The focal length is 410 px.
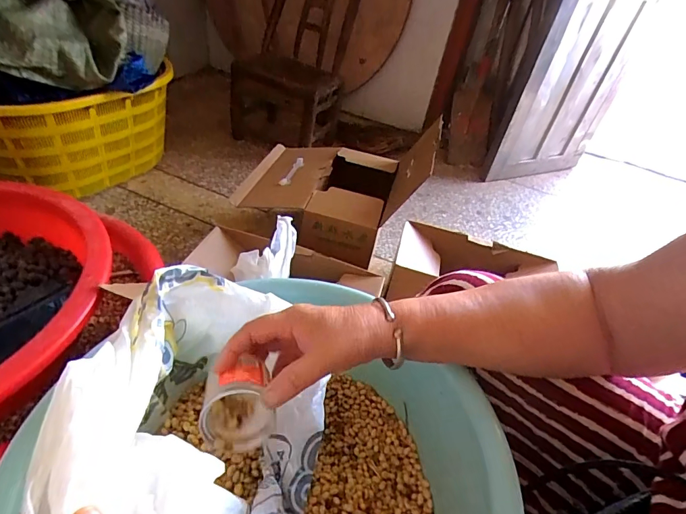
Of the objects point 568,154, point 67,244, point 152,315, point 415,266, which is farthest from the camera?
point 568,154

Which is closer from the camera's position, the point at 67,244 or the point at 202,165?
the point at 67,244

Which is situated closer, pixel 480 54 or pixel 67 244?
pixel 67 244

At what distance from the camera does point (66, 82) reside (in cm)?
105.4

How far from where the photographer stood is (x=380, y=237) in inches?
51.54

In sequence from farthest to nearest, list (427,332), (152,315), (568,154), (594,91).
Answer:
(568,154), (594,91), (427,332), (152,315)

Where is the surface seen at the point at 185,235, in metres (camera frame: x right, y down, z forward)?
(-0.482, -0.067, 1.249)

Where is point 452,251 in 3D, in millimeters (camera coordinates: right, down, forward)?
(270, -13, 1012)

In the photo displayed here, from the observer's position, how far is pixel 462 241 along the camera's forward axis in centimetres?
100.8

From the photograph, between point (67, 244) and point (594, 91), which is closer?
point (67, 244)

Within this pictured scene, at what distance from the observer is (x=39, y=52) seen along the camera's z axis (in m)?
1.035

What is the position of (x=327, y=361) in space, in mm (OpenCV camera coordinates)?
(-12, 80, 310)

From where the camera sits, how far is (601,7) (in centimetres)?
135.2

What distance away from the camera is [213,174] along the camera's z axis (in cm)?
153.7

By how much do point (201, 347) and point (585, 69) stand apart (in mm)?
1691

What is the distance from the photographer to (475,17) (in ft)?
5.188

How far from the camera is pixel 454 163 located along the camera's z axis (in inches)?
69.66

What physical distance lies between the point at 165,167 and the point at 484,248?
45.72 inches

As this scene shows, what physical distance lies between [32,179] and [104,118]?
0.295 meters

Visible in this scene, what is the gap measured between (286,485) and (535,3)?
175.5 centimetres

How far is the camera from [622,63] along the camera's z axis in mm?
1551

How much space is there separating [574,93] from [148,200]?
1.600 m

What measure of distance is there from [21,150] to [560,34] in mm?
1650
